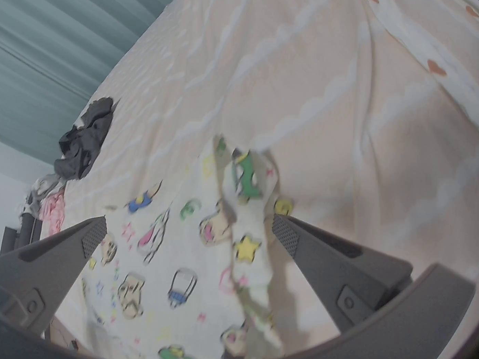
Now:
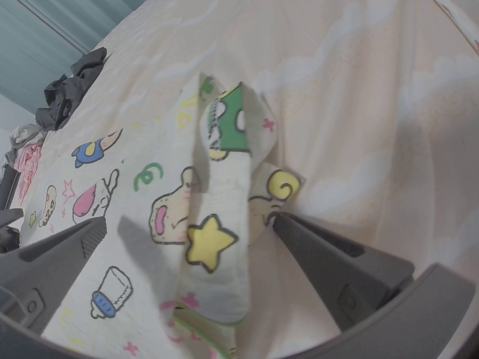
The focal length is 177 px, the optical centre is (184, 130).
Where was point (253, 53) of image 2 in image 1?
[251, 117]
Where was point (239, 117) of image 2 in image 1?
[253, 177]
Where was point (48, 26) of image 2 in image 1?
[46, 77]
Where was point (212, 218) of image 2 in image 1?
[246, 237]
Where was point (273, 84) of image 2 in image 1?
[269, 141]
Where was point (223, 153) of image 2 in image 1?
[246, 198]
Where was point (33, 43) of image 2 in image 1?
[34, 94]
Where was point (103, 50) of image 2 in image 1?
[110, 100]
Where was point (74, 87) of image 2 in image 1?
[91, 138]
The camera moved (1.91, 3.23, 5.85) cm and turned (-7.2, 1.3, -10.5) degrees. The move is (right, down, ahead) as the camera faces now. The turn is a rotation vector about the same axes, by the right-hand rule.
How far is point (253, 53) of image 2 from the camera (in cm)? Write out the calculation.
In image 1: (251, 117)
Lens distortion: too large to triangulate
Estimated depth ≈ 11.8 cm
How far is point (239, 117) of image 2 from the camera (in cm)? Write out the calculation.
In image 1: (253, 177)
Lens distortion: small
Corrected for the turn = (253, 177) rotated by (7.2, -1.3, 10.5) degrees = (239, 165)
Parallax in y = 165 − 117 = 48 px
Pixels from centre = 165 − 130 = 35 px
Depth = (focal length × move down − pixels from centre × move ahead) / parallax = (177 × 3.23 − 35 × 5.85) / 48 = (571.71 − 204.75) / 48 = 366.96 / 48 = 7.6 cm
